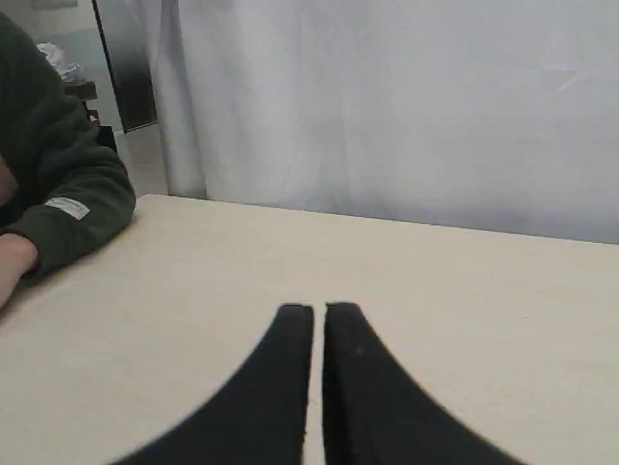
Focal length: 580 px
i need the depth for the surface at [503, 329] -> approx. 0.523 m
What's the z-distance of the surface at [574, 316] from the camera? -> approx. 0.530 m
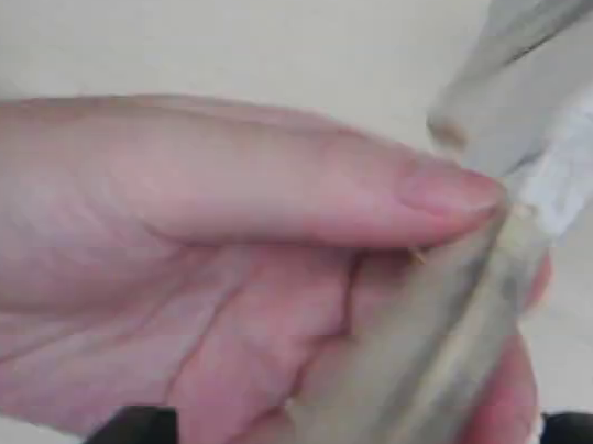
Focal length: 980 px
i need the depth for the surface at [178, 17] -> approx. 0.336 m
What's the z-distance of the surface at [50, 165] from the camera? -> approx. 0.151 m
